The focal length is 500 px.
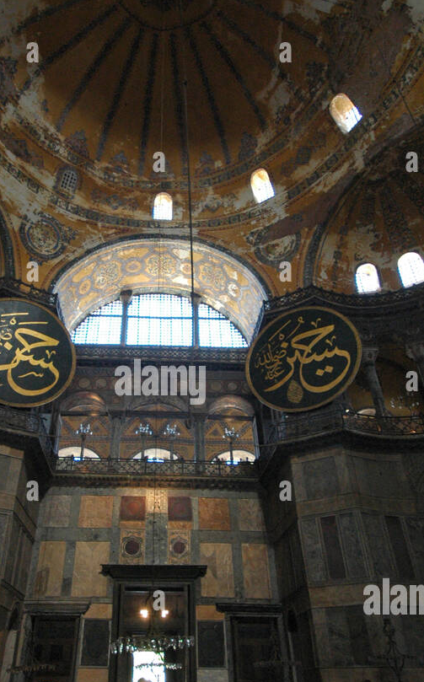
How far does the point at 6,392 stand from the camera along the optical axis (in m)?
14.4

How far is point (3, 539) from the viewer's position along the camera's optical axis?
1252cm

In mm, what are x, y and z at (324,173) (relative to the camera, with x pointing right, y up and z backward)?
(4008, 5924, -20243)

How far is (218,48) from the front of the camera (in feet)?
72.4

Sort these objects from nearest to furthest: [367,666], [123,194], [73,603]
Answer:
[367,666] → [73,603] → [123,194]

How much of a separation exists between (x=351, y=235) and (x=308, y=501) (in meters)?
10.2

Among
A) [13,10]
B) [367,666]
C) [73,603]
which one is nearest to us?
[367,666]

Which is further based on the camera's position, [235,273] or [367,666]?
[235,273]

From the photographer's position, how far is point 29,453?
579 inches

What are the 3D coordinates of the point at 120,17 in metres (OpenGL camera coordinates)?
(-3.63, 12.04, -21.12)

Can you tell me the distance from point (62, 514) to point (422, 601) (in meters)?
11.1

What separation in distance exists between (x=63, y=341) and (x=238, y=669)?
37.7 ft

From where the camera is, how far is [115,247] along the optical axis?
68.8 ft

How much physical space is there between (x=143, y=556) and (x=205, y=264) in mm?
12032

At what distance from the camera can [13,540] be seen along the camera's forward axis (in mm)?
13319

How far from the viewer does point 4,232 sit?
59.2 ft

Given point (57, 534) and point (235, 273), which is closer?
point (57, 534)

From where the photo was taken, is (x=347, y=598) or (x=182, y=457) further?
(x=182, y=457)

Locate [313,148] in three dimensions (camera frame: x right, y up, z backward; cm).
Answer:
(368, 696, -2079)

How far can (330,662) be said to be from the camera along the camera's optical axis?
11.8 meters

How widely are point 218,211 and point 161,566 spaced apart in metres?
14.1

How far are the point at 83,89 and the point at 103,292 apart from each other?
25.6ft

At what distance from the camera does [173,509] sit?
16.9m
